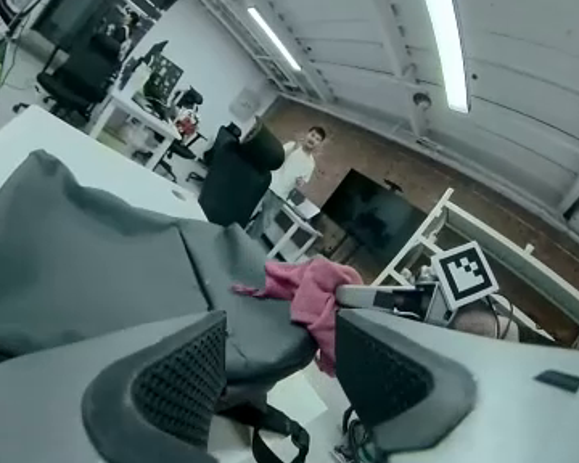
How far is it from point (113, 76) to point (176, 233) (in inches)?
104.93

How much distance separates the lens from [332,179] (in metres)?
3.79

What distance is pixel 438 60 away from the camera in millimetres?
1836

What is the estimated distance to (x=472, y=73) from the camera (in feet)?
5.46

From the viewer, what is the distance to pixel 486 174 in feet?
7.96

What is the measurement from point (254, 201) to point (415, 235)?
1.73 meters

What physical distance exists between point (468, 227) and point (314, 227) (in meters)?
2.04

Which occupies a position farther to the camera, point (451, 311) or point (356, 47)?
point (356, 47)

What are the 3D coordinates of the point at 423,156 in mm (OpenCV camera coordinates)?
(1896, -1001, 3069)

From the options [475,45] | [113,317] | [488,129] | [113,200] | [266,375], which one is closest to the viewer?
[113,317]

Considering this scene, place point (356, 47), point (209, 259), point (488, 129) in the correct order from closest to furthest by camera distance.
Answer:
point (209, 259) → point (488, 129) → point (356, 47)

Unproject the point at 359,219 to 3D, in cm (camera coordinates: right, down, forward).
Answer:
(85.6, -13.7, 293.2)

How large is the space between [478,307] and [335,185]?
359.4 cm

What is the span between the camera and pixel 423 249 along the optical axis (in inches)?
102.56

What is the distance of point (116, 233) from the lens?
0.914ft

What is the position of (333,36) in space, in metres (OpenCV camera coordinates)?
(0.616, -2.563, 2.579)

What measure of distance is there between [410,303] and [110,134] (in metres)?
3.00

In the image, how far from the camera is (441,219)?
2.56 m

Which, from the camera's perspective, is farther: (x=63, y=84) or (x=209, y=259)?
(x=63, y=84)

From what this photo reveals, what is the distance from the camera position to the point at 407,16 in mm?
1585

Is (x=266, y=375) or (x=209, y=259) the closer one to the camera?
(x=266, y=375)

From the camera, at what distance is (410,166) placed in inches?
123.67

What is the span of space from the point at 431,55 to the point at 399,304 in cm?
269.8
